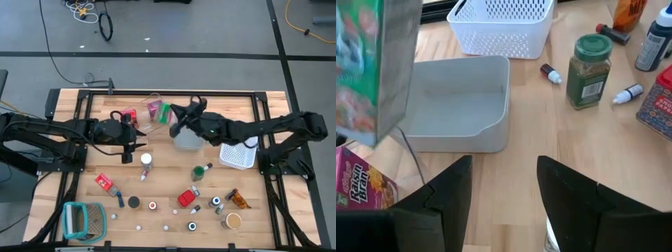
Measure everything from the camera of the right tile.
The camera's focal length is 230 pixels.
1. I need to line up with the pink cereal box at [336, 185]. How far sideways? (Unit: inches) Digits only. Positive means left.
+6.3
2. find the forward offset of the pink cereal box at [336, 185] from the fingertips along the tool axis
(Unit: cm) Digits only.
9.4
